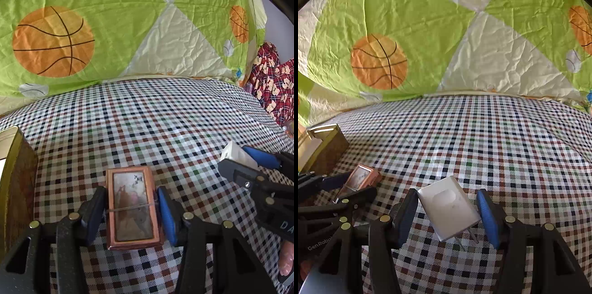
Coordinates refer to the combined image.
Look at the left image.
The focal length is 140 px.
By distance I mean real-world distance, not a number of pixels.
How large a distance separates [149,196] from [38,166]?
0.14 metres

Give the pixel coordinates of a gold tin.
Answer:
(10, 162)

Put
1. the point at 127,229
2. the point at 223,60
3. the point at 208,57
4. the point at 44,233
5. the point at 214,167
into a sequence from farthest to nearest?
the point at 223,60, the point at 208,57, the point at 214,167, the point at 127,229, the point at 44,233

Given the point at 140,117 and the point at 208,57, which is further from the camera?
the point at 208,57

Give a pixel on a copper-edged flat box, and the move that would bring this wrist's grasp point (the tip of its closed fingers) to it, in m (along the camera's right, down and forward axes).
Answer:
(132, 205), offset (0.005, 0.004, -0.027)

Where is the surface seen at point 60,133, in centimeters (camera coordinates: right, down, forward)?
(-12.3, -2.0, 17.0)

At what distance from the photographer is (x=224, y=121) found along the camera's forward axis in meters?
0.23

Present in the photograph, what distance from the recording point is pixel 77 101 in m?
0.23

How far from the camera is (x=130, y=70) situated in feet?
0.89

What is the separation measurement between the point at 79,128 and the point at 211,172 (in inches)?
7.30

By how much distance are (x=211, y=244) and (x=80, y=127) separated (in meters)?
0.22

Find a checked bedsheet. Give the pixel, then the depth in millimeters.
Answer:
[157, 126], 196 millimeters

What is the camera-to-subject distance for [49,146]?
0.500 ft

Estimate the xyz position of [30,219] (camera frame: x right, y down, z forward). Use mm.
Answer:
(-109, 69, 82)

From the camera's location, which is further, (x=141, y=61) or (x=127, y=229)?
(x=141, y=61)

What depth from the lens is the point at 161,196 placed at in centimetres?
10.1

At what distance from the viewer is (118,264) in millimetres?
79

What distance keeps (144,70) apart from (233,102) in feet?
0.81

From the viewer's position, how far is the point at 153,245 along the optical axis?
8.5cm

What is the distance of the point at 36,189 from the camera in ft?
0.36
